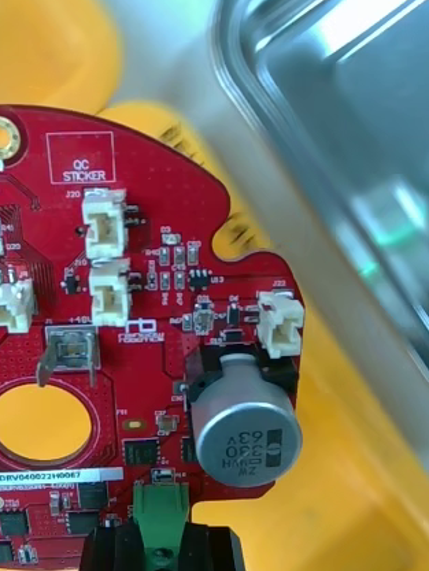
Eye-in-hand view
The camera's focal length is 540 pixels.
distance camera to pixel <315, 237> (mm):
284
pixel <378, 167> observed depth (mm):
286
pixel <287, 33> depth from viewpoint (mm):
271
pixel <337, 108> camera depth (mm):
279
sensor-to-pixel <221, 13> distance (mm):
236
pixel <206, 132> distance from lens (mm):
270
